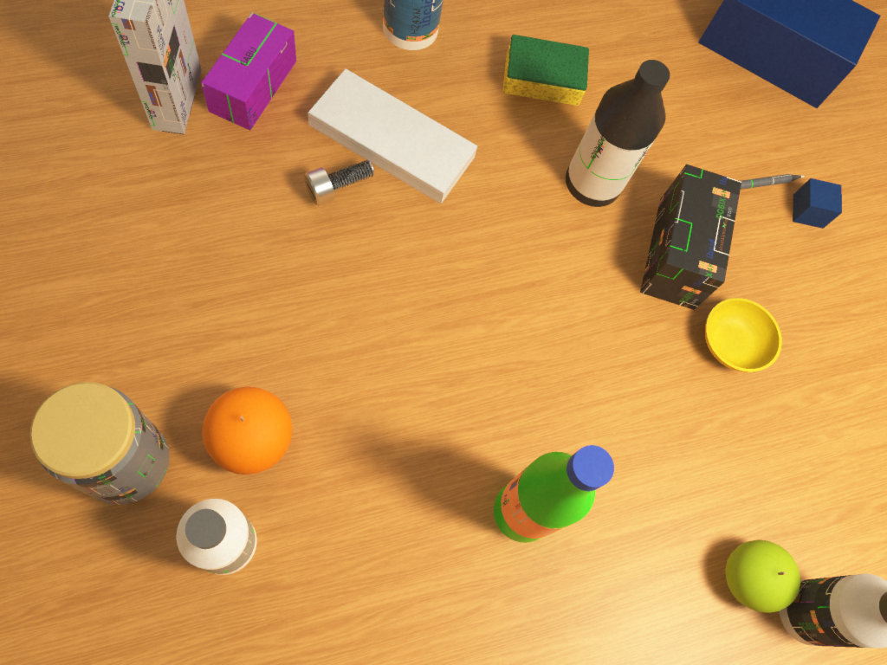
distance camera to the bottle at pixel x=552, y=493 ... 0.601 m
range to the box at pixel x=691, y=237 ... 0.810 m
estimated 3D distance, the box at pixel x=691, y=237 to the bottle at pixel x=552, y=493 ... 0.351 m
